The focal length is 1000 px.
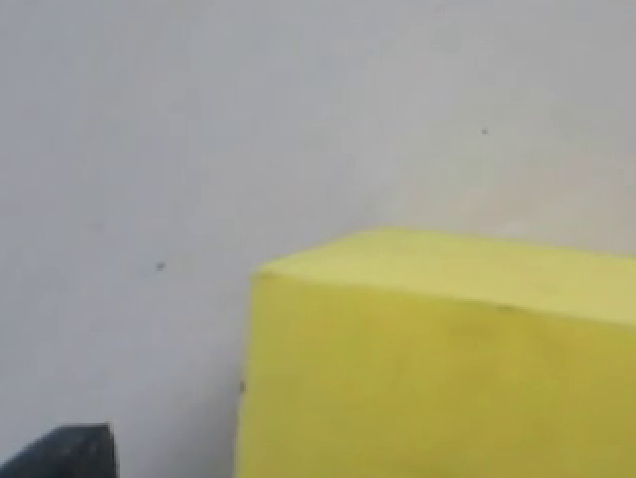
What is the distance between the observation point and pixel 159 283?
0.21 meters

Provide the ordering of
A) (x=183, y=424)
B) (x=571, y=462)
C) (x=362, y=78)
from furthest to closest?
(x=183, y=424), (x=362, y=78), (x=571, y=462)

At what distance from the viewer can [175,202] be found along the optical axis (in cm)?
20.8

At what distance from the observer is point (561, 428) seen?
119mm

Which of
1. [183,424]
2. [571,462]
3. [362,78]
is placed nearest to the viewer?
[571,462]

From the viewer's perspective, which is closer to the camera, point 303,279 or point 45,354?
point 303,279

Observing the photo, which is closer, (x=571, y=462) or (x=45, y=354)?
(x=571, y=462)

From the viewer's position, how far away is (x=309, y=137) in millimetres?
196

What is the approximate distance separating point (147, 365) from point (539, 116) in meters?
0.10

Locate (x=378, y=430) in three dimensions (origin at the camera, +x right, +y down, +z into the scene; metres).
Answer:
(0.008, 0.024, 0.128)

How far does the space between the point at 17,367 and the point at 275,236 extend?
67 mm

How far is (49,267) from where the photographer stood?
220 mm

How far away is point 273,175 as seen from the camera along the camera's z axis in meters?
0.20

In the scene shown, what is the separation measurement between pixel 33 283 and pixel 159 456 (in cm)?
4.6

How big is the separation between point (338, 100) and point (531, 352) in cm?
8.6

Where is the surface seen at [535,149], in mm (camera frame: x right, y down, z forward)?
(40, -16, 180)

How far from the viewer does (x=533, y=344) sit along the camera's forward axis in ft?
0.39

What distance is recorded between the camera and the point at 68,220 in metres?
0.22

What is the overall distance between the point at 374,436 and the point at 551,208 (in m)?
0.07

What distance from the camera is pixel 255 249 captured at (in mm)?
202

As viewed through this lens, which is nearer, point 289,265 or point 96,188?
point 289,265

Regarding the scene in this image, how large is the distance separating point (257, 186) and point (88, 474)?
0.10 m

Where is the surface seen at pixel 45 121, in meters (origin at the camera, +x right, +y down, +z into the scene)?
(-0.056, -0.025, 0.217)
